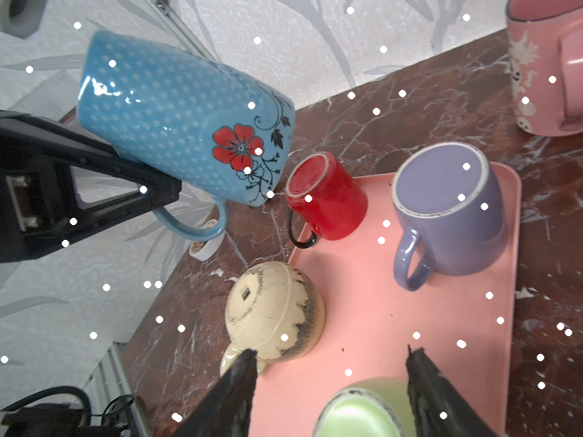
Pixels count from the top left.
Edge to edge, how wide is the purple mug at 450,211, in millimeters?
81 mm
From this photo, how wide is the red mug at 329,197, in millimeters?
95 mm
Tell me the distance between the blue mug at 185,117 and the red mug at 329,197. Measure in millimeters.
185 mm
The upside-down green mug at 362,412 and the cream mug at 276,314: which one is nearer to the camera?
the upside-down green mug
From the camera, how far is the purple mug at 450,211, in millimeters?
177 mm
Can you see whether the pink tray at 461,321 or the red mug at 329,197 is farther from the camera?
the red mug
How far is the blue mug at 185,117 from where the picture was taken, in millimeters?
135 mm
